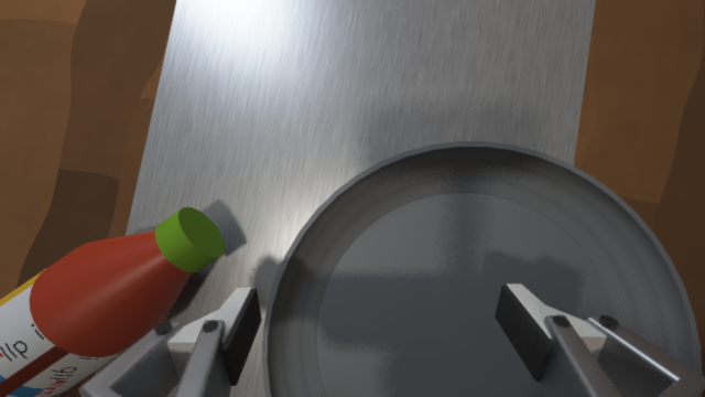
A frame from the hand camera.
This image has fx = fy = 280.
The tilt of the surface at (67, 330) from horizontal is 20°.
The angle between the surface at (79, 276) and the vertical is 60°.
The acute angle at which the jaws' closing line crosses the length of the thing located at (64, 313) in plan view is 33°.
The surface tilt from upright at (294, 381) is 66°.
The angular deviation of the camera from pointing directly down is 4°.
